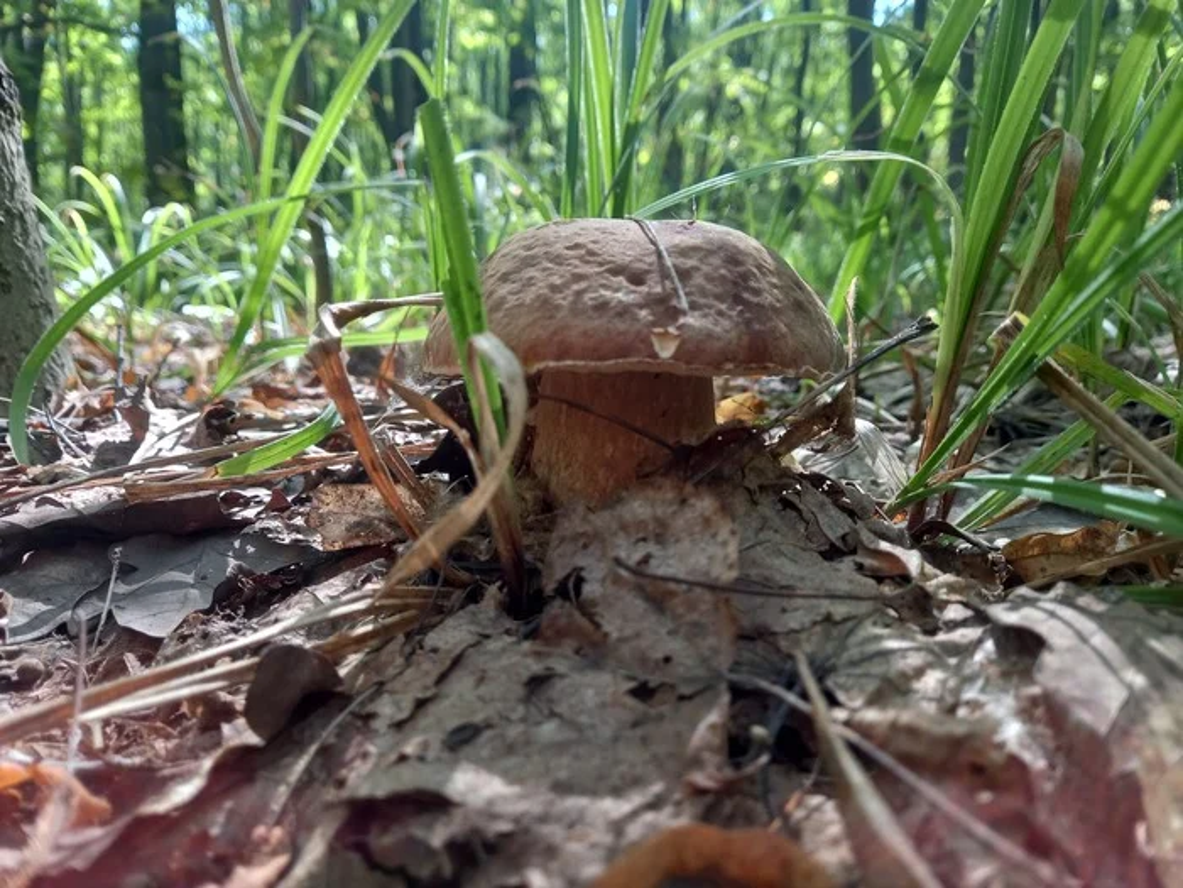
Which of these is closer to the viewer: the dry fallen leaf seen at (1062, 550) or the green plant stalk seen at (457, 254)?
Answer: Looks like the green plant stalk.
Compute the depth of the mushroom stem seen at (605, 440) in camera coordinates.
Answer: I'd say 27.2 centimeters.
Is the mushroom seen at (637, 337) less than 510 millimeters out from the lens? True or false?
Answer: True
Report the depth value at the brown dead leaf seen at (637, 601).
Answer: 22.0 centimeters.
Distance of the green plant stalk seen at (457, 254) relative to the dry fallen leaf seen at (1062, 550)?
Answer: 17.6 centimeters or so.
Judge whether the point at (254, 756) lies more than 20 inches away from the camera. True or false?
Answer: False
